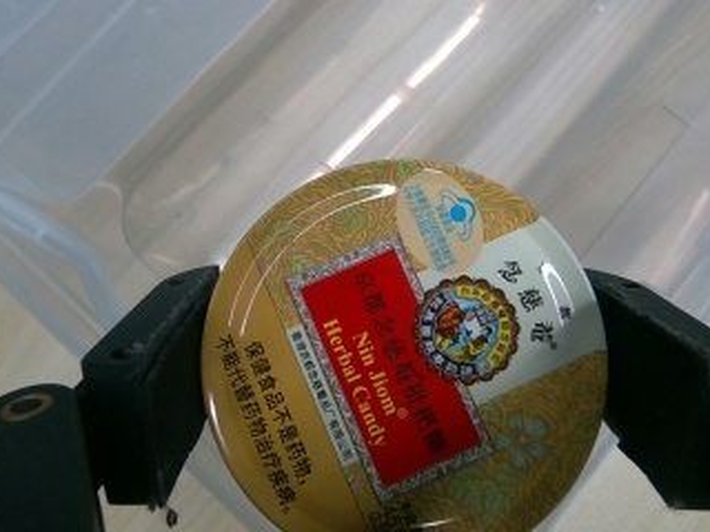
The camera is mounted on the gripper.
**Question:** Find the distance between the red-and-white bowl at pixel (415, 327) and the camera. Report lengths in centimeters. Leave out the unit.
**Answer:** Not in view.

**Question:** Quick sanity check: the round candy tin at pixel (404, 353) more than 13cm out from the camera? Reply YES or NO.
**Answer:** NO.

